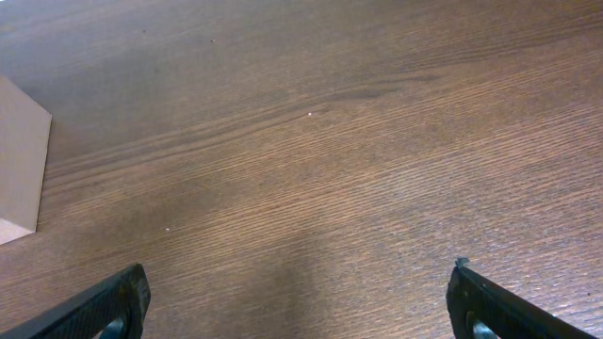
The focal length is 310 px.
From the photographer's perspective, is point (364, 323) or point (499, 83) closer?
point (364, 323)

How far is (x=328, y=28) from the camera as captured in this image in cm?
32.2

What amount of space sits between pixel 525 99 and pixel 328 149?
6.29 inches

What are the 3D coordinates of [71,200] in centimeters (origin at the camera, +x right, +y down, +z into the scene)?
(-18.6, 2.6, 24.7)

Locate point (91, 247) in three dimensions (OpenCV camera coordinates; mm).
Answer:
(-151, 58, 221)

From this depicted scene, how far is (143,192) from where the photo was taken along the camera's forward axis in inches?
9.48

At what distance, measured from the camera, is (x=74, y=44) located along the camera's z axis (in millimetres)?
378

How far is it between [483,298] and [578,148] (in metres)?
0.203

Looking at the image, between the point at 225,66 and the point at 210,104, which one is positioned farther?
the point at 225,66

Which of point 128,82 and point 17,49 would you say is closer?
point 128,82

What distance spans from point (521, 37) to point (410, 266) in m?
0.242

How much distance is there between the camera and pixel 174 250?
21.1 centimetres

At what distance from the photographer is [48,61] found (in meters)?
0.365

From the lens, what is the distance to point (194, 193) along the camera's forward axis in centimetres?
23.3

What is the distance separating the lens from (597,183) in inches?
7.68

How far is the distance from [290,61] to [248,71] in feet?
0.141

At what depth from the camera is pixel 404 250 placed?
18.9cm
